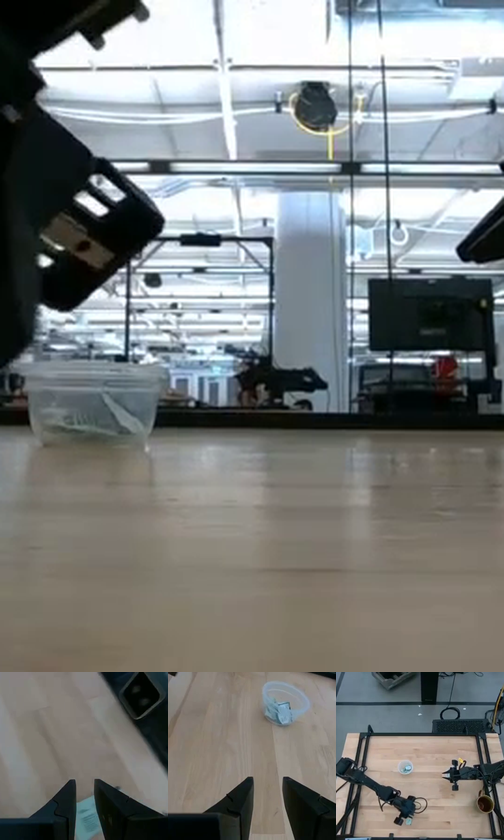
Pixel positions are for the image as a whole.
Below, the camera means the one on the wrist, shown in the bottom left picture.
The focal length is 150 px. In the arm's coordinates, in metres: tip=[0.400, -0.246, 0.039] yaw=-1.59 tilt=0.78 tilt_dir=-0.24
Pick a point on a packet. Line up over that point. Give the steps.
Packet: pixel (85, 817)
Spot straight below the gripper: (71, 793)
Error right in the image ≈ 0.012 m
Error up in the image ≈ -0.022 m
Image right, in the arm's axes = (cos(yaw), sin(yaw)) = (cos(-1.59), sin(-1.59)) = (-0.019, -1.000)
Image up, in the arm's axes = (-sin(yaw), cos(yaw)) = (1.000, -0.019)
Move = error right × image right + error up × image up = 0.012 × (-0.019, -1.000) + (-0.022) × (1.000, -0.019) = (-0.022, -0.012) m
Goal = tip + move = (0.400, -0.246) + (-0.022, -0.012) = (0.378, -0.258) m
Length of the move = √((-0.022)² + (-0.012)²) = 0.025 m
Lined up to begin with (within 0.02 m)? 0.025 ≥ 0.02, so no
